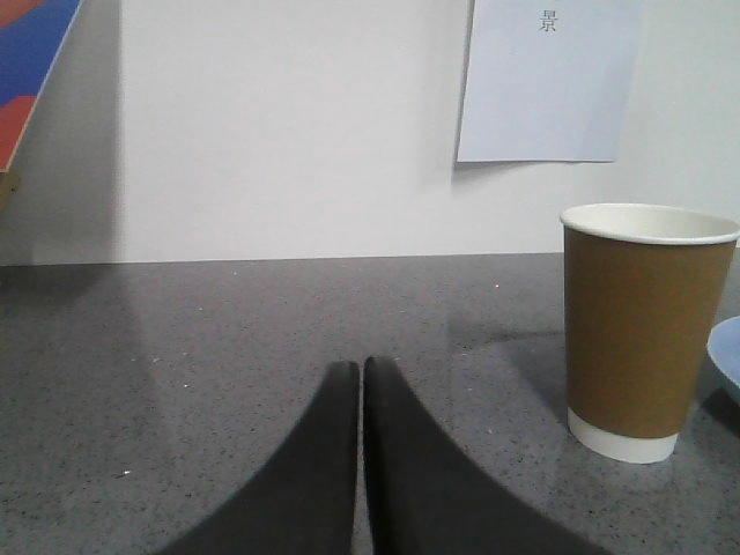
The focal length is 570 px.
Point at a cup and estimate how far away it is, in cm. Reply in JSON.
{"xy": [645, 265], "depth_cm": 27.4}
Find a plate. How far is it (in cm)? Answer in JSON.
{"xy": [723, 347], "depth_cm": 39.7}
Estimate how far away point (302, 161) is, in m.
0.655
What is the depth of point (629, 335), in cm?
29.1
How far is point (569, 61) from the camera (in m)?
0.637
